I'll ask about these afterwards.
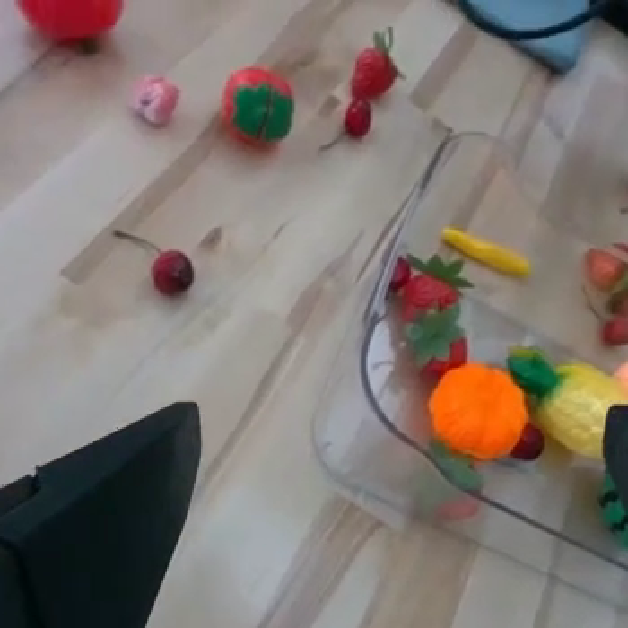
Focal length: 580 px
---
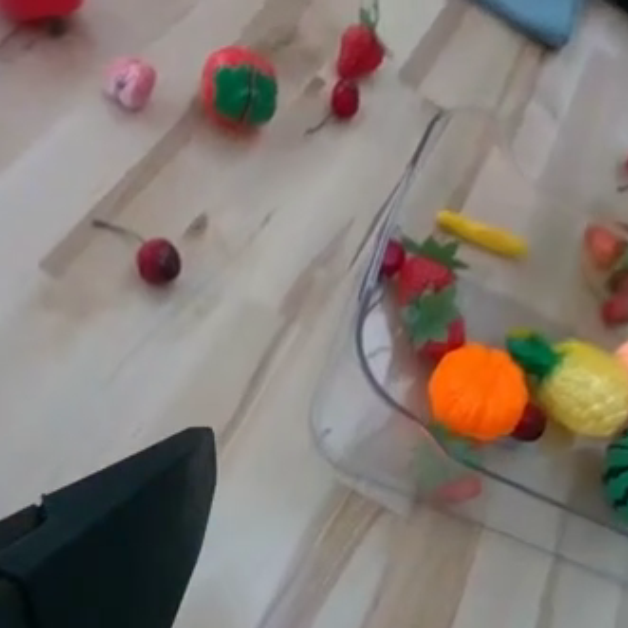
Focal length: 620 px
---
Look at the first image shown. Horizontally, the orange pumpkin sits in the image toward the right.
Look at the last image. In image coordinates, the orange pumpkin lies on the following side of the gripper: right.
